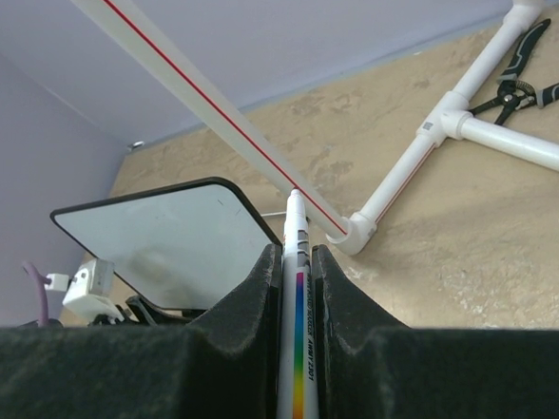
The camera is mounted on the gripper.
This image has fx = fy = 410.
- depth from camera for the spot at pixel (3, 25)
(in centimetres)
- 76.0 cm
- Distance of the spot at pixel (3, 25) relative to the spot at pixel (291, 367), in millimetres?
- 909 mm
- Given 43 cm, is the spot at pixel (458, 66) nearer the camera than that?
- No
